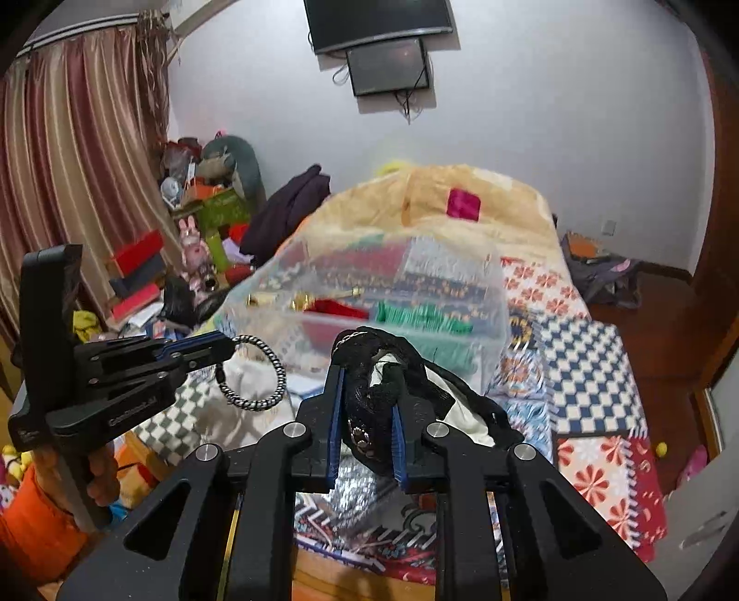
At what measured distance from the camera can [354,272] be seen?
0.44 meters

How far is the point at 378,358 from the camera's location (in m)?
0.12

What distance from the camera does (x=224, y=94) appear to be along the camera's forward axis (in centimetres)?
138.0

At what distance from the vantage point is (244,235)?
3.017ft

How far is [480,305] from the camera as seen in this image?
33.5 centimetres

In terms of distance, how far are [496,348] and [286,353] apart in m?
0.20

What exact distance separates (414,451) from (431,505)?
13.9 cm

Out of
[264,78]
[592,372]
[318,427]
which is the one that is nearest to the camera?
[318,427]

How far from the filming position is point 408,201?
0.71m

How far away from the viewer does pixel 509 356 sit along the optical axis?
26.6 cm

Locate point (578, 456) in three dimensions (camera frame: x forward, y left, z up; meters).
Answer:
(0.163, -0.184, -0.126)

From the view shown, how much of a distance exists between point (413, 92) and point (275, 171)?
39.65 inches

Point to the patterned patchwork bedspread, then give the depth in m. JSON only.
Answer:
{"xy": [596, 370], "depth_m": 0.226}

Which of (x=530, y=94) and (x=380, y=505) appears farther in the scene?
(x=530, y=94)

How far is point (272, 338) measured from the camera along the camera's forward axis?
0.895 ft

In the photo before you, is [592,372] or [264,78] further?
[264,78]

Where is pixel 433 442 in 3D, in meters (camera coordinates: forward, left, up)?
(0.072, -0.020, -0.038)

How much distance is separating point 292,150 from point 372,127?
1.753ft
